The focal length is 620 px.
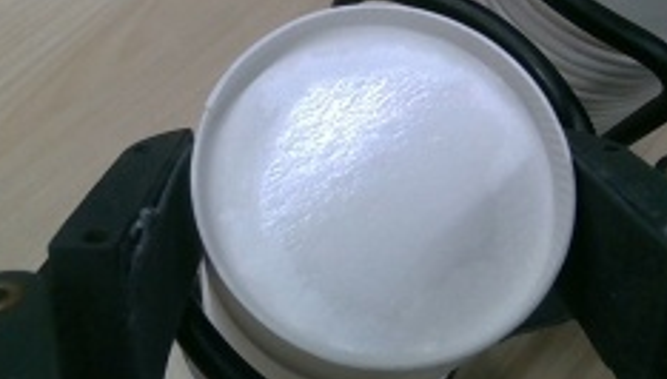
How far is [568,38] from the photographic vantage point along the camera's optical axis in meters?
0.159

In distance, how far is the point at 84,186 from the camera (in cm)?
23.8

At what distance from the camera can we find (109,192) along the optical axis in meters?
0.081

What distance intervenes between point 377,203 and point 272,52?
26mm

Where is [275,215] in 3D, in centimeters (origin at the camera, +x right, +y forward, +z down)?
(-0.8, 8.2, 0.3)

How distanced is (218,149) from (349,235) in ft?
0.070

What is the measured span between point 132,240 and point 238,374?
0.081ft

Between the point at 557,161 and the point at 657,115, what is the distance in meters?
0.080

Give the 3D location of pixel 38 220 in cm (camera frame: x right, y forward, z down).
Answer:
(-11.2, 23.2, 1.2)

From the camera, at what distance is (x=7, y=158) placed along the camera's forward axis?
23.8 cm

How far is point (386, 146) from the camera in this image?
0.278 ft

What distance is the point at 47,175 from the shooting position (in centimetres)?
23.8

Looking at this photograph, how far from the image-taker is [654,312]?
0.073m

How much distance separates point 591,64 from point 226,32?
16.0 cm

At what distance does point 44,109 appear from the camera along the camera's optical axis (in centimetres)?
24.6

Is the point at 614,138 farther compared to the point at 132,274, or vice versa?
the point at 614,138

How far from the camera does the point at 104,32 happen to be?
26.0 centimetres

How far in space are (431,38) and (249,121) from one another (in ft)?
0.095

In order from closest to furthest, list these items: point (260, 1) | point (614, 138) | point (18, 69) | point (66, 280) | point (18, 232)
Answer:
1. point (66, 280)
2. point (614, 138)
3. point (18, 232)
4. point (18, 69)
5. point (260, 1)

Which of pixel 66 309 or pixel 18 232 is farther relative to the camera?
pixel 18 232

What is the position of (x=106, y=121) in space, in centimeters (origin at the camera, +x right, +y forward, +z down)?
(-9.3, 24.8, -2.8)

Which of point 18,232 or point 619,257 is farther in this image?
point 18,232

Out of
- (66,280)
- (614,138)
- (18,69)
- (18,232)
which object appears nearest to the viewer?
(66,280)
